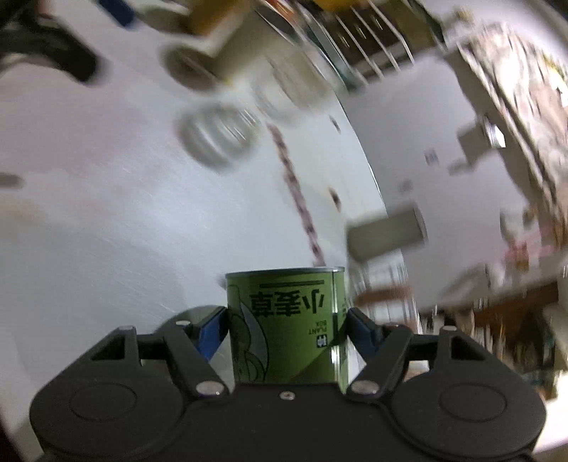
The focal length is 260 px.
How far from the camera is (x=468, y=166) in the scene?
3.005ft

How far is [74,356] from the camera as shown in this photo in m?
0.112

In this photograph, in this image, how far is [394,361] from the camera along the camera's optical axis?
66 millimetres

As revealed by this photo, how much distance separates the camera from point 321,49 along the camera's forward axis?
928 mm

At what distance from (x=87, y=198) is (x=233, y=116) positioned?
203 mm

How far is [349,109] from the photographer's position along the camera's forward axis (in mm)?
1202

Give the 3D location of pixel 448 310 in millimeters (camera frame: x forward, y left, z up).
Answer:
(1050, -741, -295)

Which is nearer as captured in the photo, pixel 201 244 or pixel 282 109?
pixel 201 244

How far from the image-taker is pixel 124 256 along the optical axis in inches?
6.27

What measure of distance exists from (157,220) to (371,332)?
0.560 ft

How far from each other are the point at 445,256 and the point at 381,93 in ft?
2.739

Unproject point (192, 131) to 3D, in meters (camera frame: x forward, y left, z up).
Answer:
(0.235, 0.098, 0.116)

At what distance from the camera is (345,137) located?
55.4 cm

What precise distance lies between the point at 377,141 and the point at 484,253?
0.720 m

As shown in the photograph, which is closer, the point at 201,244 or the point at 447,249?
the point at 201,244

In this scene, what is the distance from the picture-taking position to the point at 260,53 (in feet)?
0.825

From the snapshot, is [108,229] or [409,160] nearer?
[108,229]

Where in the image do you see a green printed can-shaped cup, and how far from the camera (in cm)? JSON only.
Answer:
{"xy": [288, 327], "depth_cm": 10.4}
